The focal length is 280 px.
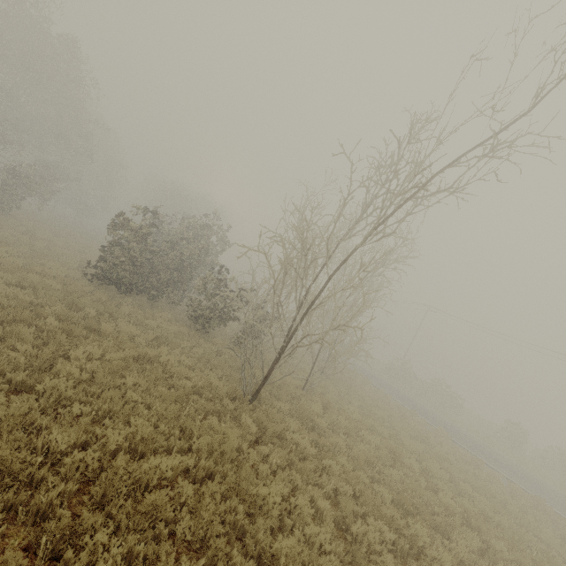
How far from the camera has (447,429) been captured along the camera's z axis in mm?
21844

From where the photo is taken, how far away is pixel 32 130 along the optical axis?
93.9 ft

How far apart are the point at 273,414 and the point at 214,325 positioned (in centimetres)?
667

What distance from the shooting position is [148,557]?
3412 millimetres

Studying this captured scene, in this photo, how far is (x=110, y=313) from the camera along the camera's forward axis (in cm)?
1154

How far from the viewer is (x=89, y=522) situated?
12.0 ft

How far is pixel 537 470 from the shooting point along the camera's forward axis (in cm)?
2311

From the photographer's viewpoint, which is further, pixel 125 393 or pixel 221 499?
pixel 125 393

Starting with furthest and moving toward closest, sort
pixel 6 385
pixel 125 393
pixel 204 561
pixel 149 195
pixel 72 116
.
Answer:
pixel 149 195, pixel 72 116, pixel 125 393, pixel 6 385, pixel 204 561

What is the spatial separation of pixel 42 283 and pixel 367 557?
12.8 meters

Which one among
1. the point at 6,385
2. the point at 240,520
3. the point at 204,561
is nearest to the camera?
the point at 204,561

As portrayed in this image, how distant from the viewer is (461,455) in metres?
16.0

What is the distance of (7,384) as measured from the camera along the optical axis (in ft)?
18.9

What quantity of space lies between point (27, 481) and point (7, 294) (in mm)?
7005

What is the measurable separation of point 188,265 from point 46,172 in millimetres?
21330

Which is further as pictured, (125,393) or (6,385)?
(125,393)

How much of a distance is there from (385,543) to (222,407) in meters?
5.05

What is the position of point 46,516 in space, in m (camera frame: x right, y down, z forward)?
(-3.14, 3.11, 3.76)

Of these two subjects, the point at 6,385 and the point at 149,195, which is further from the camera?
the point at 149,195
